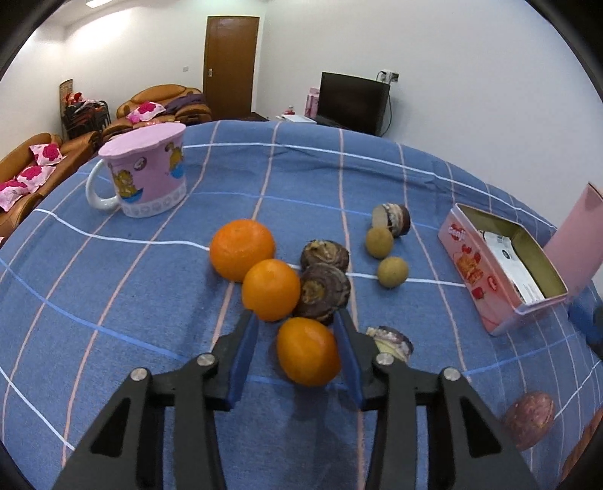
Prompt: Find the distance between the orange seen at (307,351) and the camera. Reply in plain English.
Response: From the viewpoint of this photo, the orange seen at (307,351) is 10.8 centimetres away.

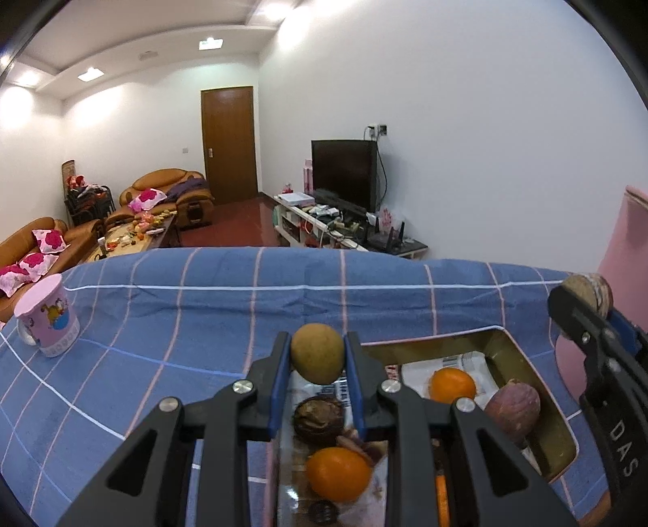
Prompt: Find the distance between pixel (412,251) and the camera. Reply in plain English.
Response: From the viewpoint of this photo, pixel (412,251) is 124.6 centimetres away.

